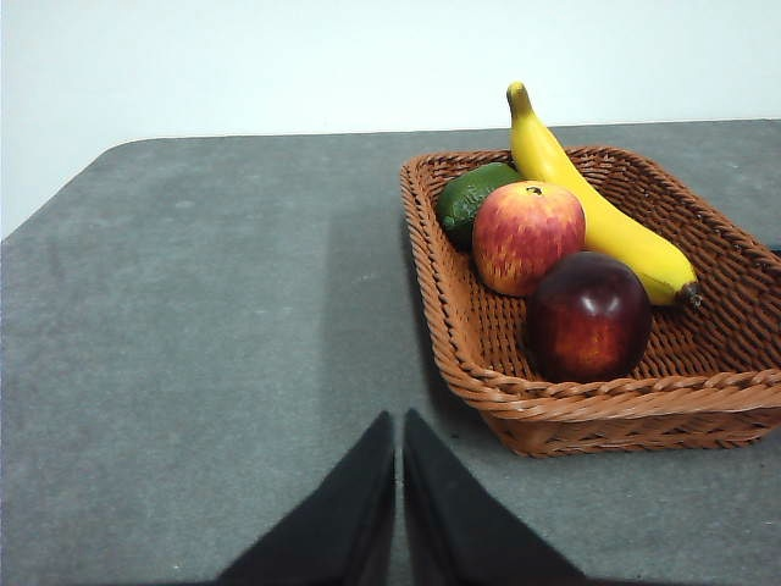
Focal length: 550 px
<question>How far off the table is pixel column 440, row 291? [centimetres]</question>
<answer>around 5.9 cm</answer>
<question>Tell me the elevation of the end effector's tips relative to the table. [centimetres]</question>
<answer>around 11.6 cm</answer>
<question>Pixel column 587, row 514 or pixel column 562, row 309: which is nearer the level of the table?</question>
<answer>pixel column 587, row 514</answer>
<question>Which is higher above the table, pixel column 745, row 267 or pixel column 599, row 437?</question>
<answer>pixel column 745, row 267</answer>
